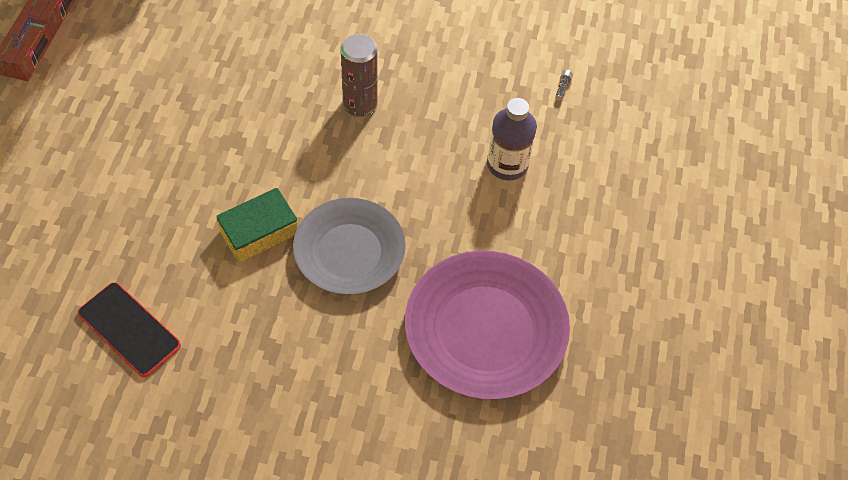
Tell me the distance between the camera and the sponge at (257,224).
1.46 m

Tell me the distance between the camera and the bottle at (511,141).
1.49 m

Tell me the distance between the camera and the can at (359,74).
1.53 m

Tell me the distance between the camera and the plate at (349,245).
1.50 m

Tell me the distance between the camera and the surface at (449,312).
1.45 m

